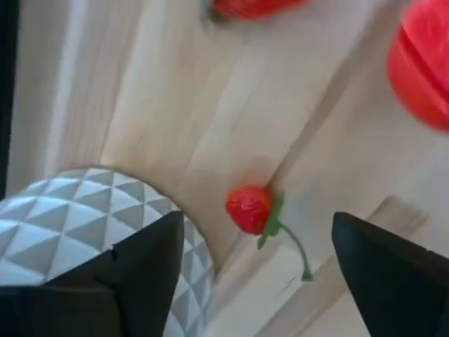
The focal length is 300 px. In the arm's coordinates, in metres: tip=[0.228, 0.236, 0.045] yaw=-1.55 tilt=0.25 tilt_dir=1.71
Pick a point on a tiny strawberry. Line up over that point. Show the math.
Tiny strawberry: at (249, 208)
Where the gripper would land: (273, 181)
Gap right in the picture ≈ -0.009 m
Gap up in the picture ≈ -0.007 m
Picture right, in the arm's axes = (cos(yaw), sin(yaw)) = (cos(-1.55), sin(-1.55)) = (0.021, -1.000)
Picture up, in the arm's axes = (-sin(yaw), cos(yaw)) = (1.000, 0.021)
Move = gap right * picture right + gap up * picture up = -0.009 * (0.021, -1.000) + (-0.007) * (1.000, 0.021) = (-0.007, 0.009) m
Target = tip + move = (0.228, 0.236) + (-0.007, 0.009) = (0.221, 0.245) m
Length of the move = sqrt((-0.007)^2 + 0.009^2) = 0.011 m
Already lined up (within 0.02 m)? 0.011 < 0.02, so yes
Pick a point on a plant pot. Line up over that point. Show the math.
Plant pot: at (52, 233)
Where the gripper would land: (273, 181)
Gap right in the picture ≈ -0.075 m
Gap up in the picture ≈ -0.003 m
Picture right, in the arm's axes = (cos(yaw), sin(yaw)) = (cos(-1.55), sin(-1.55)) = (0.021, -1.000)
Picture up, in the arm's axes = (-sin(yaw), cos(yaw)) = (1.000, 0.021)
Move = gap right * picture right + gap up * picture up = -0.075 * (0.021, -1.000) + (-0.003) * (1.000, 0.021) = (-0.005, 0.075) m
Target = tip + move = (0.228, 0.236) + (-0.005, 0.075) = (0.223, 0.311) m
Length of the move = sqrt((-0.005)^2 + 0.075^2) = 0.075 m
Already lined up (within 0.02 m)? 0.075 >= 0.02, so no
